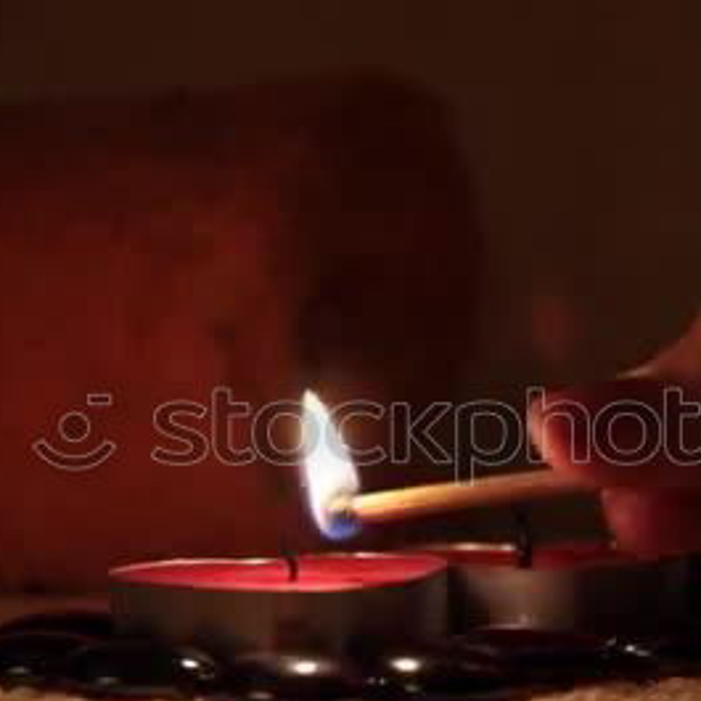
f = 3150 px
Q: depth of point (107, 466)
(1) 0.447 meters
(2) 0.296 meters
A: (1) 0.447 meters
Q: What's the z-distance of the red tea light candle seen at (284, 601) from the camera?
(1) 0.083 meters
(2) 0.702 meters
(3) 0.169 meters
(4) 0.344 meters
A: (4) 0.344 meters
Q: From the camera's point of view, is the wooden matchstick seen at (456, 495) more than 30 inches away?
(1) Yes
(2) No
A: (2) No
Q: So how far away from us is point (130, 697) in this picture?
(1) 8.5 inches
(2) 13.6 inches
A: (2) 13.6 inches
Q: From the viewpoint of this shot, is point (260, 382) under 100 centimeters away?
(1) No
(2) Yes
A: (2) Yes
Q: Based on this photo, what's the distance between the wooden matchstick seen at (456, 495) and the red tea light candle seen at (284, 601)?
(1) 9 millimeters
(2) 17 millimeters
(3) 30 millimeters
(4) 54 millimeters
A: (3) 30 millimeters
